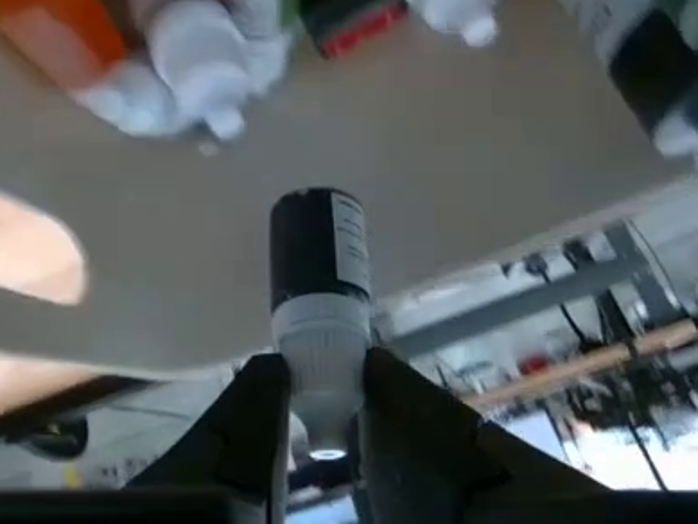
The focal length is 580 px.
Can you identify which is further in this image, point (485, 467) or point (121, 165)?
point (121, 165)

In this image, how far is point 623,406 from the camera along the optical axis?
2771 mm

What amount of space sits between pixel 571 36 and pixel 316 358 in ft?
0.30

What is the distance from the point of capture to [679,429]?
9.324ft

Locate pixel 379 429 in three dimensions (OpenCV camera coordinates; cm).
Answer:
(0.4, 2.5, 8.6)

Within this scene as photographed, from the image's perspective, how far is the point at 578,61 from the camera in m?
0.13

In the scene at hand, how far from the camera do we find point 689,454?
2823 millimetres

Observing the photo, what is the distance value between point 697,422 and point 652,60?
3225 mm

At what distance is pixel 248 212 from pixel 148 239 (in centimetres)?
2.6

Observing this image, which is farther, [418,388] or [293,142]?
[293,142]

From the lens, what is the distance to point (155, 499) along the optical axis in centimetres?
3.4

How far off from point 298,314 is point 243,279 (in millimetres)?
47

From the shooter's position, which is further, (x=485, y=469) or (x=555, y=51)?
(x=555, y=51)

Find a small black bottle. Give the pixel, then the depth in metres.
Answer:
(320,252), 0.101 metres

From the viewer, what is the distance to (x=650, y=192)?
0.389 feet

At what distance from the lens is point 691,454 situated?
2.82 metres

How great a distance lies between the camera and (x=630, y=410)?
2767mm

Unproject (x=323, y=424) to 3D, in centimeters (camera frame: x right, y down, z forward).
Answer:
(-0.4, 2.6, 9.2)
